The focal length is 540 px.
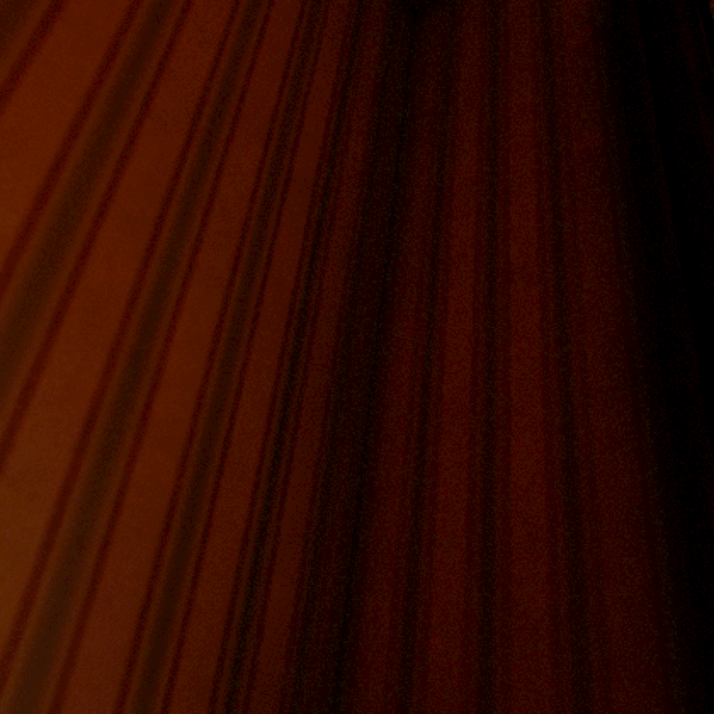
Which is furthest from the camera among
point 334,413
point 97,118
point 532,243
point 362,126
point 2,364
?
point 362,126

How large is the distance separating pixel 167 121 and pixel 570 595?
108 cm

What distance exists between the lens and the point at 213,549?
87cm

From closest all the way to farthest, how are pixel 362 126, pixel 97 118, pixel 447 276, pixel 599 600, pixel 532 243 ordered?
pixel 599 600, pixel 97 118, pixel 532 243, pixel 447 276, pixel 362 126

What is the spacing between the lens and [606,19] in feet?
5.11

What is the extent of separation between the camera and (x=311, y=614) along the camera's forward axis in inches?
40.2

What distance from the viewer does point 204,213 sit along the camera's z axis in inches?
41.1

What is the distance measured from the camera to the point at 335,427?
122cm

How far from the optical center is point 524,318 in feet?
3.99

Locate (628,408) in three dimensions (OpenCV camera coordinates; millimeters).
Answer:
(503, 98, 978)

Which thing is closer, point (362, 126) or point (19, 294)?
point (19, 294)

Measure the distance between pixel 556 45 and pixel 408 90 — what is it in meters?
0.52

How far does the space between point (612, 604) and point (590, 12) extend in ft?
5.18

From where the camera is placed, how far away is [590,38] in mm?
1557

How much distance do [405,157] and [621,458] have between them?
121 cm

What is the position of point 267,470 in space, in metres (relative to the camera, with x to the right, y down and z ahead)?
(-0.17, 0.22, 1.02)

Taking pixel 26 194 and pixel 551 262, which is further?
pixel 551 262

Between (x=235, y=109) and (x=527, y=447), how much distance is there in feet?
2.96

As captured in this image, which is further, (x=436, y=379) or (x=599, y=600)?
(x=436, y=379)

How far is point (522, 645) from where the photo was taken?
0.87m

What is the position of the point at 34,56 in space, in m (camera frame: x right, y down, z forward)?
(-0.45, -0.41, 0.84)

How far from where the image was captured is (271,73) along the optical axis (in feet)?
4.34

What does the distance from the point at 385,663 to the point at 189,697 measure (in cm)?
39
